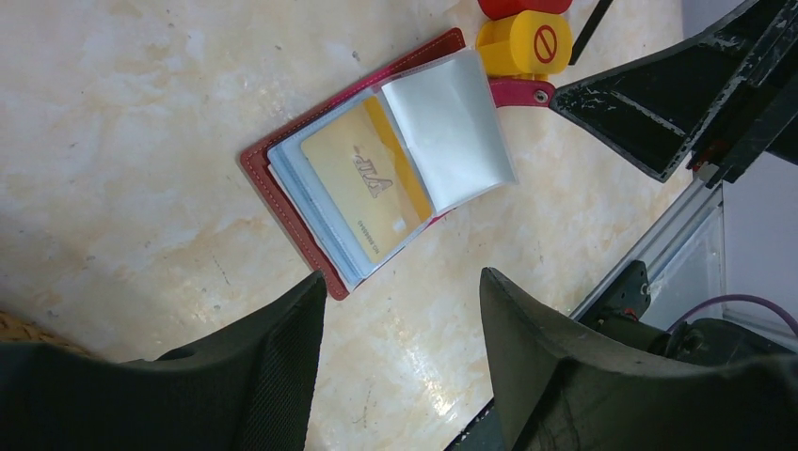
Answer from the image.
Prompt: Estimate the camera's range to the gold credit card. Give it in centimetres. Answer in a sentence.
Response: The depth is 22.8 cm.

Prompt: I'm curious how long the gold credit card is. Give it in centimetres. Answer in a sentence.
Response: It's 8.3 cm long.

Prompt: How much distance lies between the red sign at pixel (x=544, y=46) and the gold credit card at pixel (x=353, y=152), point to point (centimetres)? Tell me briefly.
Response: Straight line: 15.1 cm.

